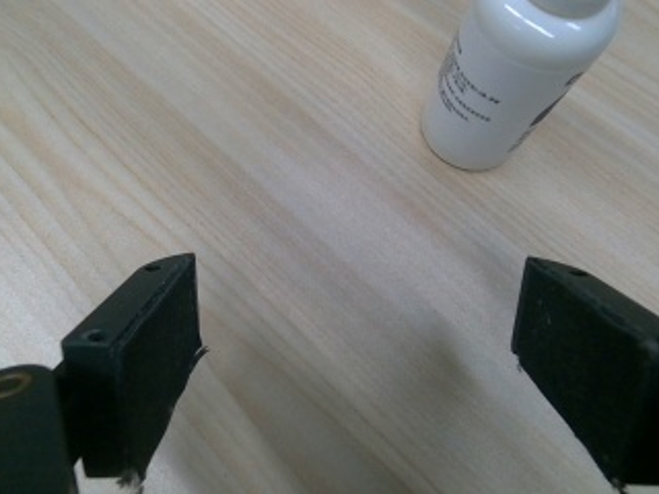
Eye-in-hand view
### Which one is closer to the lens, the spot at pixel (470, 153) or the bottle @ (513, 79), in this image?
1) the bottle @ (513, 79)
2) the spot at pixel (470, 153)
1)

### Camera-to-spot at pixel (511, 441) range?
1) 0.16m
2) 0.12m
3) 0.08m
2)

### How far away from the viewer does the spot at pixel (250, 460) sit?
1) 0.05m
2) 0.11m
2)

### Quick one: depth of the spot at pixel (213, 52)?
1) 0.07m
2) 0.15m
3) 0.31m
2)

